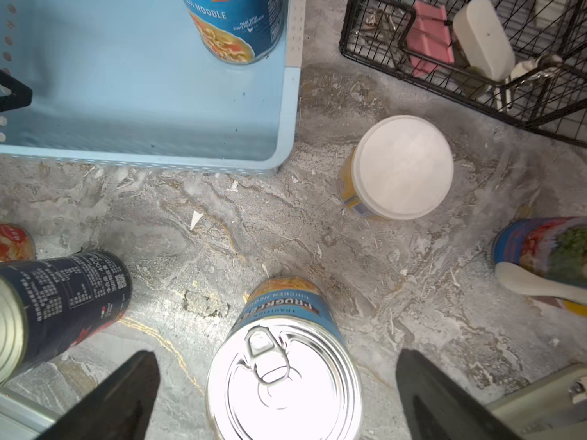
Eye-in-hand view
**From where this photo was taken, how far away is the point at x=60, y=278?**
About 7 in from the camera.

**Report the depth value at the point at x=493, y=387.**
10 in.

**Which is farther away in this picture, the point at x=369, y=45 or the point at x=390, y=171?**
The point at x=369, y=45, by depth.

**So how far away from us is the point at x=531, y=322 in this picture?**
Its depth is about 10 in.

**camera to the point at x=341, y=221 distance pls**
About 10 in.

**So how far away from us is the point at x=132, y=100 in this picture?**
About 10 in from the camera.

